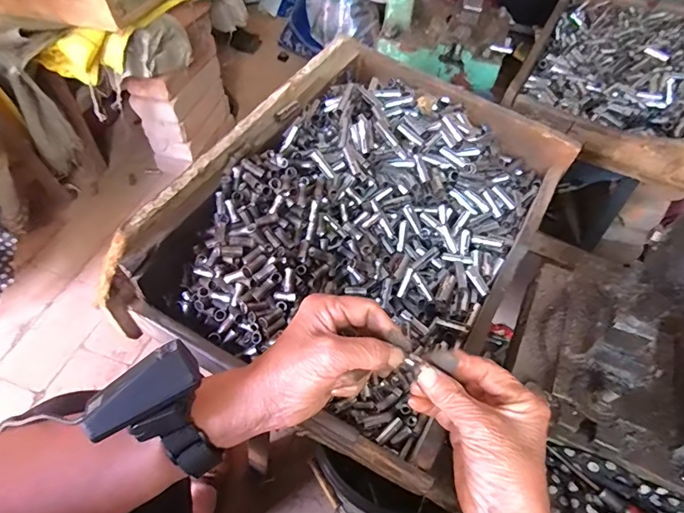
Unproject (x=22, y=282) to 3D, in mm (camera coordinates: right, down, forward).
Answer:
(-684, 58, 951)

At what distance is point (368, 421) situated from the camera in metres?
0.425

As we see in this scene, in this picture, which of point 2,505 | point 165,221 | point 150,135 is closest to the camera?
point 2,505

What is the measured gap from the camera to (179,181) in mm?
455

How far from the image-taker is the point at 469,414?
0.961ft

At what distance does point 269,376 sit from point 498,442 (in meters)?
0.159

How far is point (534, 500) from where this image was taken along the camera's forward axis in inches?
10.37

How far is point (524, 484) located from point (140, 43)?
3.246ft

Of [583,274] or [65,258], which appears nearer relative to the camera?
[583,274]

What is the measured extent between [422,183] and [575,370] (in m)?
0.272

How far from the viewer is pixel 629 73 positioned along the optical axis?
741 mm

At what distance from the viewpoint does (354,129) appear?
552 millimetres

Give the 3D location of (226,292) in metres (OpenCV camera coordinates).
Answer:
(-0.122, 0.040, 0.469)

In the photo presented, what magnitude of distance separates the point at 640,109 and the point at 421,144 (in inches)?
16.30

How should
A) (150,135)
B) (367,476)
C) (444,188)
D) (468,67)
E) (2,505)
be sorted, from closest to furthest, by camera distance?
1. (2,505)
2. (444,188)
3. (367,476)
4. (468,67)
5. (150,135)

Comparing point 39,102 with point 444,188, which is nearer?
point 444,188

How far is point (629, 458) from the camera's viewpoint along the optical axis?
416 mm

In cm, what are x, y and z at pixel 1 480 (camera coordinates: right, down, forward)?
(-20.0, 13.3, 25.3)

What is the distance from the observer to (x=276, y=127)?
21.66 inches

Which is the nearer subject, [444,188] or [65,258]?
[444,188]

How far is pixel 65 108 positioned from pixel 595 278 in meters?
1.148

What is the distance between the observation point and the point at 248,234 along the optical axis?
46.8 cm

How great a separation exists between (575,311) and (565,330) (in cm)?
2.8
